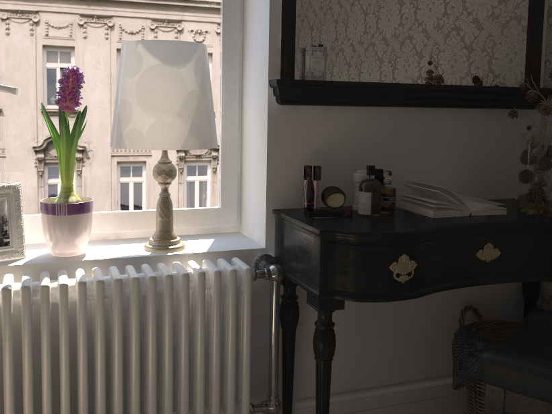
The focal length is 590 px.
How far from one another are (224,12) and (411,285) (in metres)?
1.11

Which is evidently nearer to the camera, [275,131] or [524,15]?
[275,131]

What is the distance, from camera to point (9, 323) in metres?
1.55

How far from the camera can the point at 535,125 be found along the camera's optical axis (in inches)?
82.4

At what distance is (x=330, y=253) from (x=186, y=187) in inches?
26.4

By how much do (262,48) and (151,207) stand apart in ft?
2.18

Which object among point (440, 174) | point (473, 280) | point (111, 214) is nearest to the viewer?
point (473, 280)

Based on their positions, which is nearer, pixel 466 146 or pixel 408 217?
pixel 408 217

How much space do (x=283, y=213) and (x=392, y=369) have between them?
78 centimetres

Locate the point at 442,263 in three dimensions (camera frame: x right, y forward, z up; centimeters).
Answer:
(48, 176, -16)

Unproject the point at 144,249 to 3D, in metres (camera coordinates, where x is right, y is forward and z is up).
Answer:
(-0.42, 1.90, -0.14)

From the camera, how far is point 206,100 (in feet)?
5.89

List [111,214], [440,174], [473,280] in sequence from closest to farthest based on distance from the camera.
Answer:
[473,280] < [111,214] < [440,174]

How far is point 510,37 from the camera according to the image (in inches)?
86.4

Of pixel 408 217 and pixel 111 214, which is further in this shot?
pixel 111 214

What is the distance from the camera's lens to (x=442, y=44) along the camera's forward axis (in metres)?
2.09

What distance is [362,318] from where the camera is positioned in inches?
84.7

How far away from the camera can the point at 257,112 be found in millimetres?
1987

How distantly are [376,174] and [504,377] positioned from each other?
0.79 metres

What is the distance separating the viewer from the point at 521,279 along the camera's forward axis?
1882 mm

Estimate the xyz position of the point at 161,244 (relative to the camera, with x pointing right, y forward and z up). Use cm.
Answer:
(-36, 188, -12)

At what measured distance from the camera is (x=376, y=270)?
5.38 feet

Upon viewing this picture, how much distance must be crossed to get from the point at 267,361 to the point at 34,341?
75 centimetres
